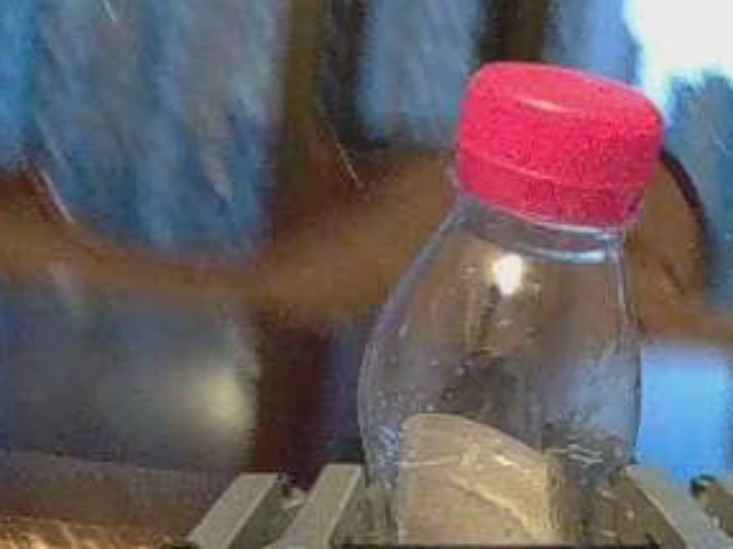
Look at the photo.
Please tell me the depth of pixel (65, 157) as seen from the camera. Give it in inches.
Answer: About 106.8 in.
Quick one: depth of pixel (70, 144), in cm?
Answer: I'd say 271.3 cm.
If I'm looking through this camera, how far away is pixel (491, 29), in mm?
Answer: Estimated at 2619 mm.
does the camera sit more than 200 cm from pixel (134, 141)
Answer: yep
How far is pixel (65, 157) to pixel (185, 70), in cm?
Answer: 39.6 cm or so.
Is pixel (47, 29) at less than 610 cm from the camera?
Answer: yep
